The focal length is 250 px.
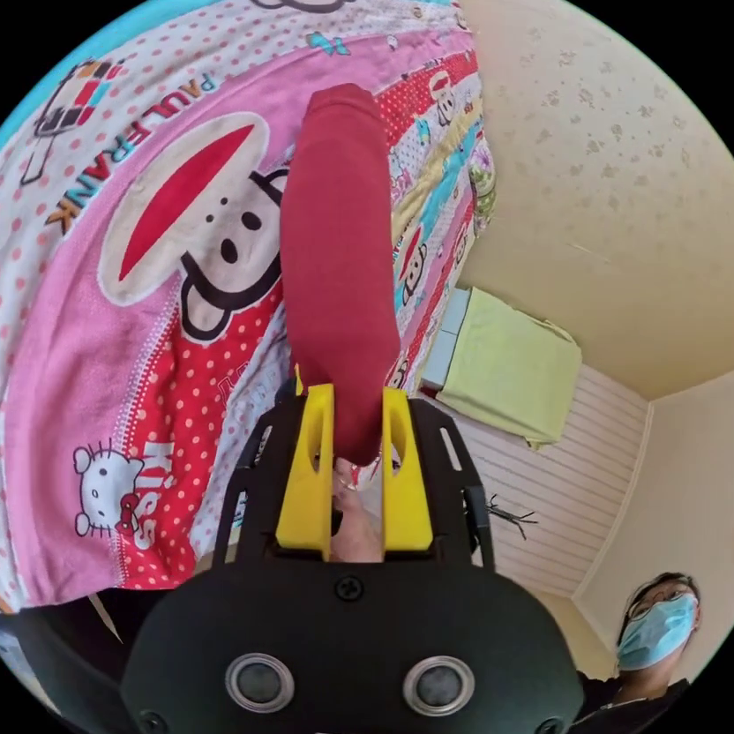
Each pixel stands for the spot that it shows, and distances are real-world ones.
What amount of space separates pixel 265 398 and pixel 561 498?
2.84m

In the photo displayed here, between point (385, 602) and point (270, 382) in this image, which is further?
point (270, 382)

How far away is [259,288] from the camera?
0.23 meters

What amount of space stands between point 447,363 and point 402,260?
1.51 metres

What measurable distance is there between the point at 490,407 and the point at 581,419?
119.0 centimetres

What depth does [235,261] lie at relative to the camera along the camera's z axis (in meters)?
0.20

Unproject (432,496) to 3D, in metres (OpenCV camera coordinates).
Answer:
(0.021, 0.040, 0.069)

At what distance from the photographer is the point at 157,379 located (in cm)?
15.9

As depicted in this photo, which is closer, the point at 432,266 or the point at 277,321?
the point at 277,321

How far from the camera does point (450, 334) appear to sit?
198.6 cm

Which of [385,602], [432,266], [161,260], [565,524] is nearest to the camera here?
[385,602]

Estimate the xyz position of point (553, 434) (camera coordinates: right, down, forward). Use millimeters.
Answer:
(1602, 530, 1724)

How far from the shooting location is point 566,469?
72.80 inches

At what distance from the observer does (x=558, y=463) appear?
1.89m

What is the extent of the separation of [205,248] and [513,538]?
9.595 feet

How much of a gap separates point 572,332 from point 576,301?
0.44m

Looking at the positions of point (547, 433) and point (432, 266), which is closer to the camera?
point (432, 266)

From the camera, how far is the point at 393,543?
57 mm

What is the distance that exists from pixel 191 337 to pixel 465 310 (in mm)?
2108

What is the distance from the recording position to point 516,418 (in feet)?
5.87

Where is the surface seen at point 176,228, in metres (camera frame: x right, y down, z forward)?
(-0.147, -0.114, 0.145)

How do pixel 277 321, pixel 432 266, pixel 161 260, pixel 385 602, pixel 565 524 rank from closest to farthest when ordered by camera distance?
pixel 385 602, pixel 161 260, pixel 277 321, pixel 432 266, pixel 565 524

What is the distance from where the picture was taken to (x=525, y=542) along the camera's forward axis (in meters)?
1.80
